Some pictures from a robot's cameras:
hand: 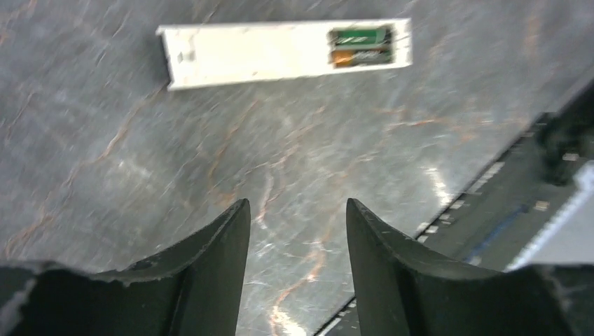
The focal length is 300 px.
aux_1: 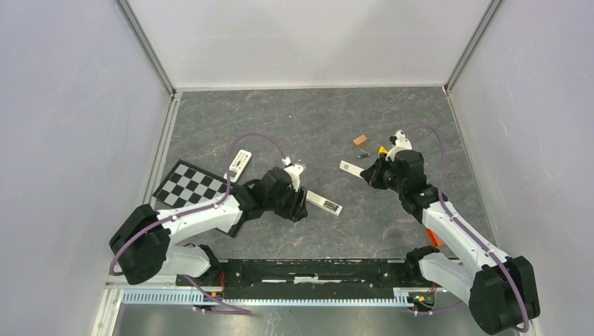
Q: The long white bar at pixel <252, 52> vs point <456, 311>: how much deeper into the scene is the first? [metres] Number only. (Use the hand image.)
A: 0.110
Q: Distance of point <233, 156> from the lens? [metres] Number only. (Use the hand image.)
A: 0.192
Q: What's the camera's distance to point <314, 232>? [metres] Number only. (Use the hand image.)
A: 0.224
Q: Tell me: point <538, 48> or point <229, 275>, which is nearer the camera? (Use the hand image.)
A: point <229, 275>
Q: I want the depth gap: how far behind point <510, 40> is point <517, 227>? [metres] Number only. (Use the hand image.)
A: 0.048
